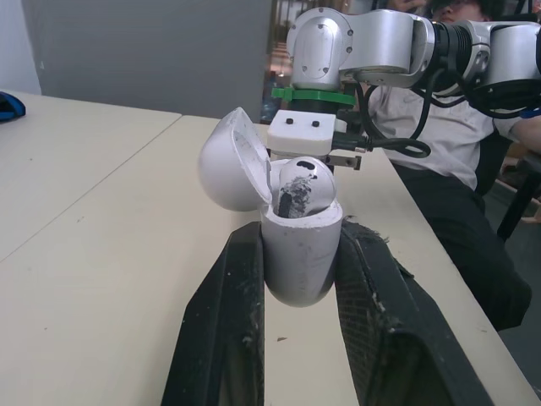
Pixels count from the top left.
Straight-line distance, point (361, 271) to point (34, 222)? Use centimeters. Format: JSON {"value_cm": 33.1}
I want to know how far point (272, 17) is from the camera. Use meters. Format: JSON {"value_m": 0.713}
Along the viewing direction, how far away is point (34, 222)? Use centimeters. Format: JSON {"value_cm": 30.1}
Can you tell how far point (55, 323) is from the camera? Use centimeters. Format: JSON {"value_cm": 20.8}
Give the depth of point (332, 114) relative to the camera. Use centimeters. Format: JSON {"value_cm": 28.0}
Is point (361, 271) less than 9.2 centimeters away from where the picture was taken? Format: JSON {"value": true}
